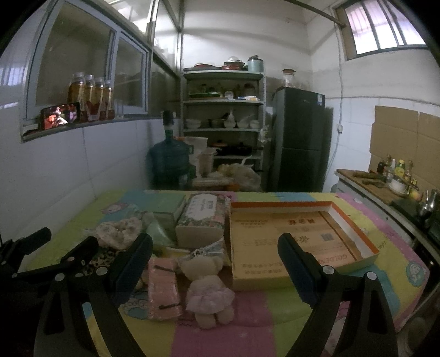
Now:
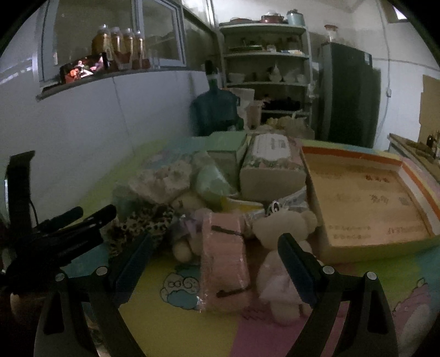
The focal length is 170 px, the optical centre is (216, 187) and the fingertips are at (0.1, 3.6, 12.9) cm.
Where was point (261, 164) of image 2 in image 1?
[190, 223]
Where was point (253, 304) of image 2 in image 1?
[183, 315]
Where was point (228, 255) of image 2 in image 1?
[165, 283]
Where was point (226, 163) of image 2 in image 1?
[166, 221]
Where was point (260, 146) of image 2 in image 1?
[192, 207]
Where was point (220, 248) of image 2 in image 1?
[160, 280]
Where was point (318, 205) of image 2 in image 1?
[230, 251]
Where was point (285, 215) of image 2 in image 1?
[200, 259]
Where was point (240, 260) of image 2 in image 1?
[173, 286]
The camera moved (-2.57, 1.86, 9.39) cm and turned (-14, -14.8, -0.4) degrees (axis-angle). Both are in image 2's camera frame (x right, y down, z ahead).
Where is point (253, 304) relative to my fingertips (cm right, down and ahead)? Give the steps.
Same point in image 1: (183, 315)
Lens distortion: too large to triangulate
Depth by eye ≈ 12.3 cm
Right of the camera ≈ 3.3 cm
Down from the camera ≈ 10.4 cm
From the fingertips = (right, down, depth) - fingertips = (3.3, 10.4, 12.3) - (0.1, 3.6, 12.9) = (3.2, 6.8, -0.6) cm
Between the fingers? no
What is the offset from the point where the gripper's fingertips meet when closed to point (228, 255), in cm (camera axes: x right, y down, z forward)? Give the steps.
Same point in image 1: (165, 283)
Lens distortion: too large to triangulate
Depth by eye ≈ 13.8 cm
Right of the camera ≈ 1.1 cm
Down from the camera ≈ 5.9 cm
From the fingertips = (right, down, depth) - fingertips = (1.1, 5.9, 13.8) - (0.1, 3.6, 12.9) = (1.0, 2.3, 0.9) cm
Between the fingers? no
